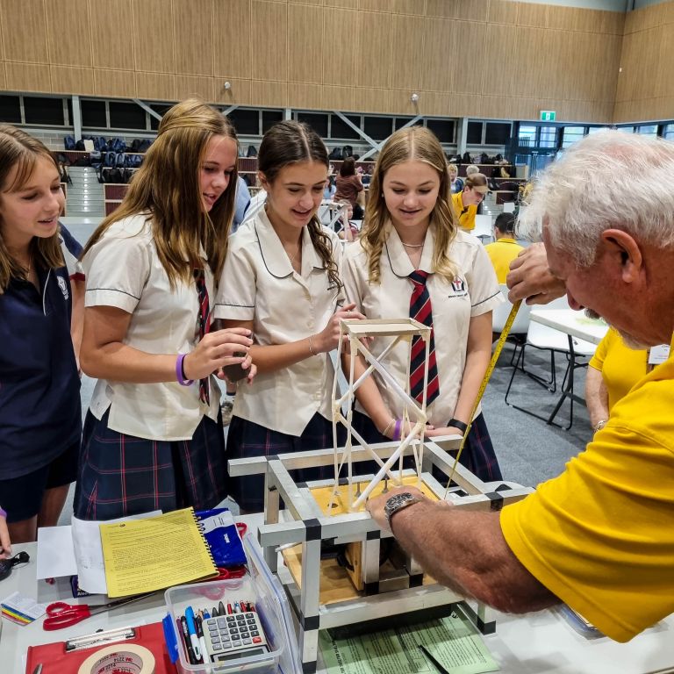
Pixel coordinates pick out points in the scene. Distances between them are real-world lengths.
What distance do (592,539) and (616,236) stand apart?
15.5 inches

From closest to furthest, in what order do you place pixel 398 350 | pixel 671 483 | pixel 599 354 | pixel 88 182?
1. pixel 671 483
2. pixel 398 350
3. pixel 599 354
4. pixel 88 182

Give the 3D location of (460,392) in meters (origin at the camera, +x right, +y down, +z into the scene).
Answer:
(0.38, 0.17, 1.90)

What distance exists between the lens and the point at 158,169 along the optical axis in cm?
157

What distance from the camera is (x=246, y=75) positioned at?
13.6 m

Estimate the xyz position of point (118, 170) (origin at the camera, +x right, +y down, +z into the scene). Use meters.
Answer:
(-4.55, -3.45, 12.92)

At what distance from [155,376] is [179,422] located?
0.16 meters

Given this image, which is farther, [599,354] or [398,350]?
[599,354]

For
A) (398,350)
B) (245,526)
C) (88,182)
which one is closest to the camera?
(245,526)

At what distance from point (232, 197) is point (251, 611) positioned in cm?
112

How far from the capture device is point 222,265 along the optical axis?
5.65 feet

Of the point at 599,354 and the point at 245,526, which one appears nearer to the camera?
the point at 245,526

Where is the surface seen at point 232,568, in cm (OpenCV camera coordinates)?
(-23, 51, 136)

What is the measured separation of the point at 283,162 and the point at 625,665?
4.55 ft

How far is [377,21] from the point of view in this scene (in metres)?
14.1

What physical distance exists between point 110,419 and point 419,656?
92cm

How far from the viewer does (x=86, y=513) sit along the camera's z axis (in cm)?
159

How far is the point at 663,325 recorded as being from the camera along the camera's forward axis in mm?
867

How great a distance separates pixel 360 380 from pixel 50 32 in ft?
46.2

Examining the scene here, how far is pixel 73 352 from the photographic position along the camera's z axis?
182 cm

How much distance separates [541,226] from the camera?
979mm

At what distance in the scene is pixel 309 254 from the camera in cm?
181

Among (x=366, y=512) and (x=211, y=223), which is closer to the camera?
(x=366, y=512)
